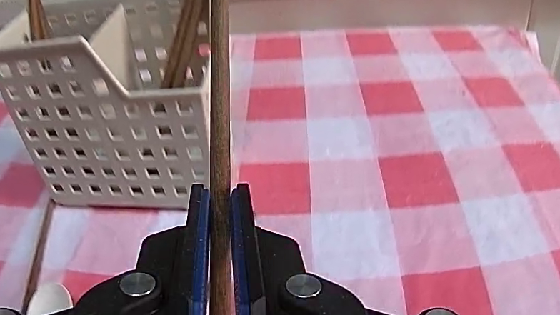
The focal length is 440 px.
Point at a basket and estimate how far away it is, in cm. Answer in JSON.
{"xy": [110, 137], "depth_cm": 28.7}
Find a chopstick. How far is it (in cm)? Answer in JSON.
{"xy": [181, 50], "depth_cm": 30.1}
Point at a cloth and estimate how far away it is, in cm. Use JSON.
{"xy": [431, 169], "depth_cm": 31.6}
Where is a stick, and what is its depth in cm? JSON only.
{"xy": [221, 76], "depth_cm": 15.5}
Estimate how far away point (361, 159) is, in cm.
34.1
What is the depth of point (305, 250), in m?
0.275
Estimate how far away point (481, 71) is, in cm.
41.9
